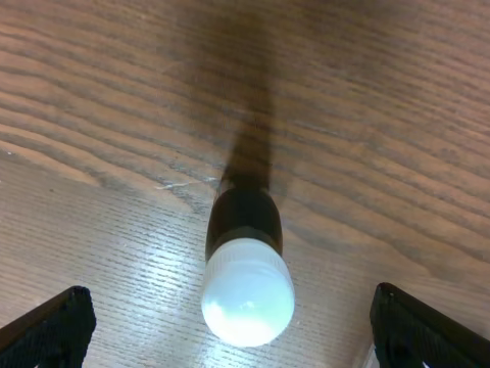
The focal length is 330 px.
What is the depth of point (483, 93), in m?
0.195
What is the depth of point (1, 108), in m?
0.204
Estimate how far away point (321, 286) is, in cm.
21.8
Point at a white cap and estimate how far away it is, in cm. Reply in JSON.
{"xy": [247, 300], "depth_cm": 9.8}
